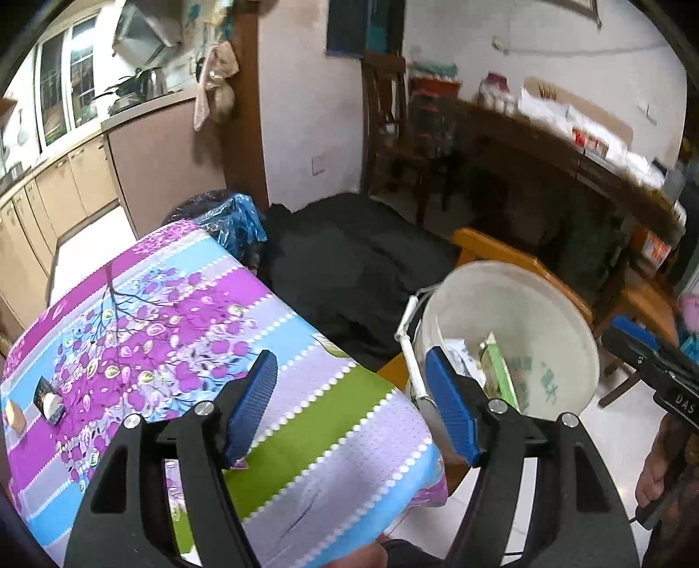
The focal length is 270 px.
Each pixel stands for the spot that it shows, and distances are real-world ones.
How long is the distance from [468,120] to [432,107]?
992 millimetres

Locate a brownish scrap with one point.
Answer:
[13, 415]

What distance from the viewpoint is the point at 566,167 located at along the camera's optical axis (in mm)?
427

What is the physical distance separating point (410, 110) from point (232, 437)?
177.1 centimetres

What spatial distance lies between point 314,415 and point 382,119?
60.60 inches

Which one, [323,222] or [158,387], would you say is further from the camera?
[323,222]

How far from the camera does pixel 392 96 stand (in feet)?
4.14

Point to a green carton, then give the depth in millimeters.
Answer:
(498, 372), 370 millimeters

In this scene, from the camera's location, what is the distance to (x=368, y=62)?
3.299 feet

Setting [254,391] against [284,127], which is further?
[284,127]

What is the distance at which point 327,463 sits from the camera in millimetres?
188

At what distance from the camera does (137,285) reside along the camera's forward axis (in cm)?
31.2

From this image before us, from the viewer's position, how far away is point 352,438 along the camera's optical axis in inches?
8.11

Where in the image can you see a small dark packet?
[48,400]

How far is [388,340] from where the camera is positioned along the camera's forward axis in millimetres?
807

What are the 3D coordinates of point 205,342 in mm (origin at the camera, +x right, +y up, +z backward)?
(-162, -59, -260)

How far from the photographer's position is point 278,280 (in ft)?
2.94

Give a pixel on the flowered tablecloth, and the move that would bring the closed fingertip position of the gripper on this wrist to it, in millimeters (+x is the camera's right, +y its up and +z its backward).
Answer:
[175,332], offset (-207, -17, -132)

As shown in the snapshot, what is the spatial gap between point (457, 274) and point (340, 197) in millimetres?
1101

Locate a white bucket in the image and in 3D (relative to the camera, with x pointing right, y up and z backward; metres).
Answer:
(564,306), at (0.311, -0.026, -0.300)

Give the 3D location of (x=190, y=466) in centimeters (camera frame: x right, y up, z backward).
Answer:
(-3.9, -4.3, -4.6)

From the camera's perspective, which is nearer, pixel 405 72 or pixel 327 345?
pixel 327 345
